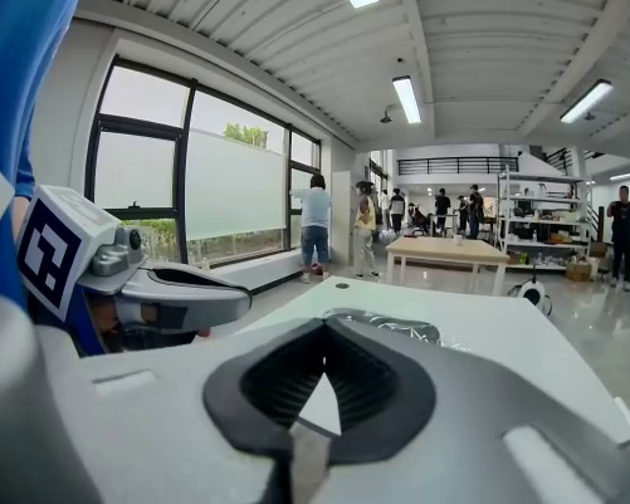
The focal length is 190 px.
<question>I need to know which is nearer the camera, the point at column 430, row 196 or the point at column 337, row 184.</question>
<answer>point at column 337, row 184</answer>
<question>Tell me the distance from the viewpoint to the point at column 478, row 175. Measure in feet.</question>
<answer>11.8</answer>
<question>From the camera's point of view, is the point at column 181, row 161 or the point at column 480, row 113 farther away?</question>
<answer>point at column 480, row 113</answer>
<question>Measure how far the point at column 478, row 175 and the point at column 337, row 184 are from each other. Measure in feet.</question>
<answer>12.4</answer>
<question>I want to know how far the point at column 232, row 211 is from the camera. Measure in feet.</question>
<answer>7.9</answer>
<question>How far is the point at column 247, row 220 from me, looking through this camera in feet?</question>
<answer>8.6</answer>
